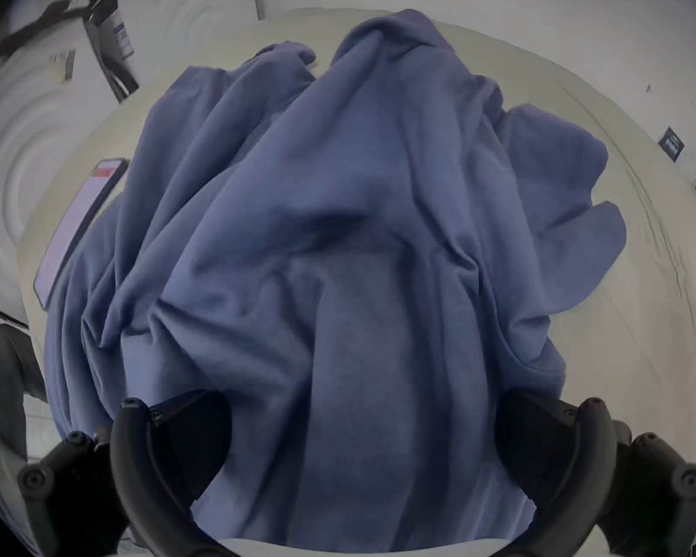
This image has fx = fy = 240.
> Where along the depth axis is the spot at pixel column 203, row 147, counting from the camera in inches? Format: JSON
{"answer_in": 4.3}
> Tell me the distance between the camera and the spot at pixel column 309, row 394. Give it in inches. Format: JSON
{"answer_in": 3.5}
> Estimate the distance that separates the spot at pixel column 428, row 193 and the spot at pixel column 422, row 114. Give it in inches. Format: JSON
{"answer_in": 1.4}
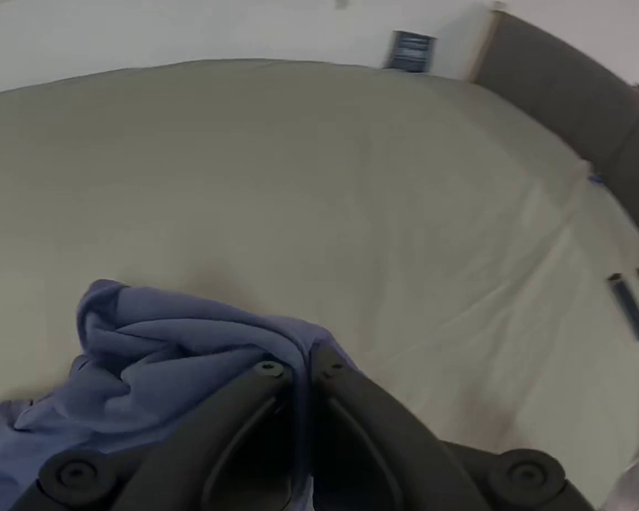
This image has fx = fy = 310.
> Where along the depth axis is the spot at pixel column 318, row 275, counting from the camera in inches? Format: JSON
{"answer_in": 13.9}
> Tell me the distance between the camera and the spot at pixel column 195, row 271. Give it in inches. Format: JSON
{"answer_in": 12.6}
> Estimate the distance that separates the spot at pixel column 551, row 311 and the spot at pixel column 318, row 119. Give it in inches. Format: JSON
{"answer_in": 21.2}
